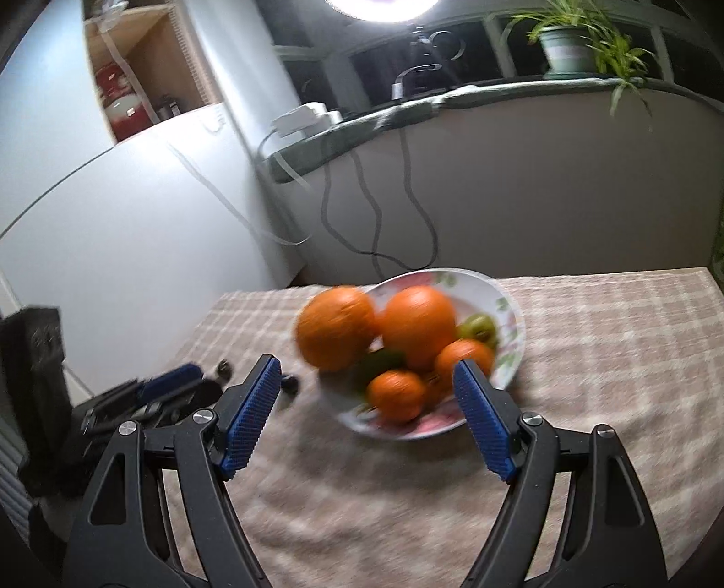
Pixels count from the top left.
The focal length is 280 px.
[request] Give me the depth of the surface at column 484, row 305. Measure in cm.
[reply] 23.6
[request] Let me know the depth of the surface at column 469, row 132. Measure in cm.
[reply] 41.7
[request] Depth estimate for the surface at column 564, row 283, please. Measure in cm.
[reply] 24.0
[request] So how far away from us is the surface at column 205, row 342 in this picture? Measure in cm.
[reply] 41.4
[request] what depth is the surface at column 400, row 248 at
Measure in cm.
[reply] 63.0
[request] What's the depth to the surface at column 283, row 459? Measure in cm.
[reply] 21.0
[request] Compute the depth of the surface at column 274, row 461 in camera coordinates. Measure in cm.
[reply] 21.0
